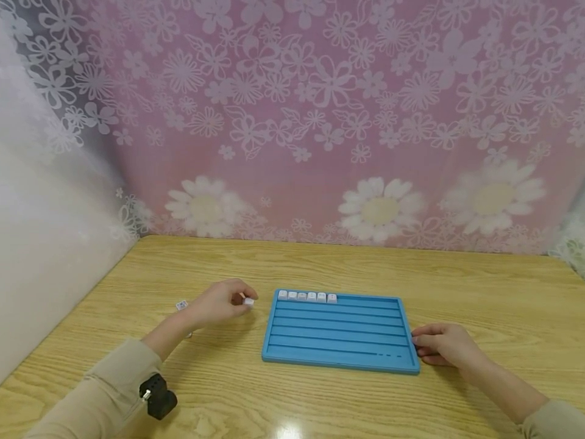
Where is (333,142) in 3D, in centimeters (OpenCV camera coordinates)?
(7.7, -15.9, 54.8)

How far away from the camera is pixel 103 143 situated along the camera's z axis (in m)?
0.576

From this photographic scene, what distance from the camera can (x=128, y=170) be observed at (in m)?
0.637

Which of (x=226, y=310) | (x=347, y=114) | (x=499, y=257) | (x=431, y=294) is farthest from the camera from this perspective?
(x=499, y=257)

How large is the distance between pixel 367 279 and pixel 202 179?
42.1 centimetres

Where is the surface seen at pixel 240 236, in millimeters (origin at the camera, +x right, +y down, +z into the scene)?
(-130, 46, 727)

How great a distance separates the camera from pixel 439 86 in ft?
1.572

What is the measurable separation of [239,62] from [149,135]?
23.7 centimetres

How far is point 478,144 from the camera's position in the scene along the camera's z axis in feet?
1.755

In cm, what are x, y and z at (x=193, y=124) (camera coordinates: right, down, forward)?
(-18.3, -19.5, 54.4)

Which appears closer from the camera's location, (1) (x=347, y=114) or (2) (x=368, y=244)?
(1) (x=347, y=114)

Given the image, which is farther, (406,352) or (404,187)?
(404,187)

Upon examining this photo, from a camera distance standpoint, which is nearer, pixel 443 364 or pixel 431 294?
pixel 443 364

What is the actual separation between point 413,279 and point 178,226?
1.830 feet

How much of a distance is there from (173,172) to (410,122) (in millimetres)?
481

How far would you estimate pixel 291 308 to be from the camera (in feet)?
1.733

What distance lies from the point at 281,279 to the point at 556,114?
0.588 metres

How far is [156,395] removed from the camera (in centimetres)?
34.5

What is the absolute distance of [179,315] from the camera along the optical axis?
0.405m

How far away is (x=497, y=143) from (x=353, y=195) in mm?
277

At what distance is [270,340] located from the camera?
47.4 centimetres

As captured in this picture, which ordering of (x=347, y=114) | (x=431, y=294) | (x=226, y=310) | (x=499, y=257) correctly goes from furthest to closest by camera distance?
(x=499, y=257) > (x=431, y=294) > (x=347, y=114) > (x=226, y=310)

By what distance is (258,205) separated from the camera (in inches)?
25.92
